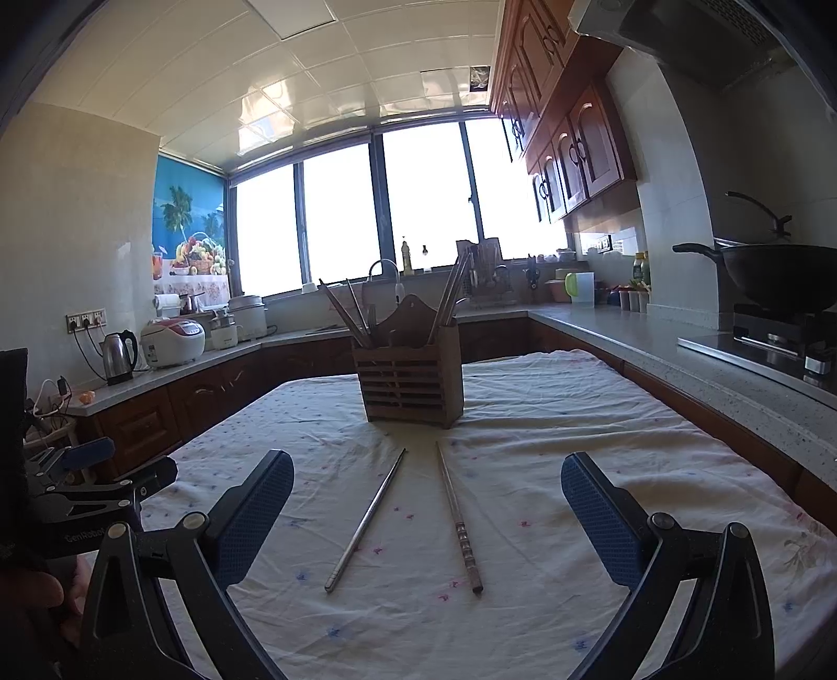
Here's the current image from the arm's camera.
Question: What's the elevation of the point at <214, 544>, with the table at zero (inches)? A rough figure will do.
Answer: Approximately 5 inches.

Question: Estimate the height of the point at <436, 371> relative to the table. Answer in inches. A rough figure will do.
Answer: Approximately 3 inches.

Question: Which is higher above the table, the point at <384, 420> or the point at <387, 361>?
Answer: The point at <387, 361>.

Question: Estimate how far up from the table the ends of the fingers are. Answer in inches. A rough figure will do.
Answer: Approximately 5 inches.

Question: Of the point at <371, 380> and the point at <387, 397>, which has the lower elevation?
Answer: The point at <387, 397>.

